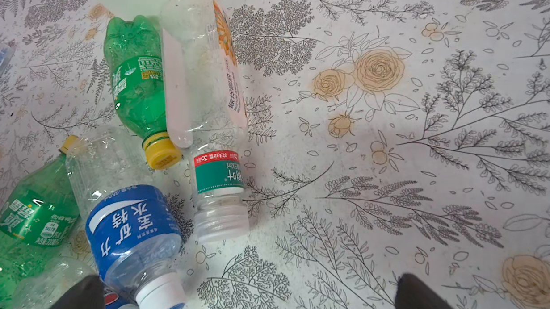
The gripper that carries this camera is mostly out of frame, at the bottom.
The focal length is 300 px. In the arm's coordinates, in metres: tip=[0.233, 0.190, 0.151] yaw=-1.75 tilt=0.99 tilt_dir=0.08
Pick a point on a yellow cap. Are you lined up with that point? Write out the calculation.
Yellow cap: pixel (163, 154)
Where the gripper would land, going straight down: (320, 288)
Gap right in the picture: about -0.116 m
Gap up in the picture: about 0.098 m
Picture right, in the arm's axes = (cos(yaw), sin(yaw)) = (cos(-1.75), sin(-1.75)) = (-0.178, -0.984)
Picture up, in the arm's axes = (-sin(yaw), cos(yaw)) = (0.984, -0.178)
Move = gap right * picture right + gap up * picture up = -0.116 * (-0.178, -0.984) + 0.098 * (0.984, -0.178) = (0.117, 0.097) m
Goal = tip + move = (0.233, 0.190) + (0.117, 0.097) = (0.350, 0.287) m
Length of the move = sqrt(0.117^2 + 0.097^2) = 0.152 m
Lined up (within 0.02 m)? 0.152 >= 0.02, so no
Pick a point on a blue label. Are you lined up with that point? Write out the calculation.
Blue label: pixel (131, 217)
Where the gripper would land, going straight down: (320, 288)
Gap right in the picture: about -0.124 m
Gap up in the picture: about 0.046 m
Picture right, in the arm's axes = (cos(yaw), sin(yaw)) = (cos(-1.75), sin(-1.75)) = (-0.178, -0.984)
Picture up, in the arm's axes = (-sin(yaw), cos(yaw)) = (0.984, -0.178)
Move = gap right * picture right + gap up * picture up = -0.124 * (-0.178, -0.984) + 0.046 * (0.984, -0.178) = (0.067, 0.114) m
Goal = tip + move = (0.233, 0.190) + (0.067, 0.114) = (0.300, 0.304) m
Length of the move = sqrt(0.067^2 + 0.114^2) = 0.132 m
Lined up (within 0.02 m)? 0.132 >= 0.02, so no
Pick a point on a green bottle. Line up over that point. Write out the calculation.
Green bottle: pixel (38, 215)
Where the gripper would land, going straight down: (320, 288)
Gap right in the picture: about -0.238 m
Gap up in the picture: about 0.057 m
Picture right, in the arm's axes = (cos(yaw), sin(yaw)) = (cos(-1.75), sin(-1.75)) = (-0.178, -0.984)
Picture up, in the arm's axes = (-sin(yaw), cos(yaw)) = (0.984, -0.178)
Move = gap right * picture right + gap up * picture up = -0.238 * (-0.178, -0.984) + 0.057 * (0.984, -0.178) = (0.098, 0.224) m
Goal = tip + move = (0.233, 0.190) + (0.098, 0.224) = (0.331, 0.414) m
Length of the move = sqrt(0.098^2 + 0.224^2) = 0.244 m
Lined up already (within 0.02 m)? 0.244 >= 0.02, so no
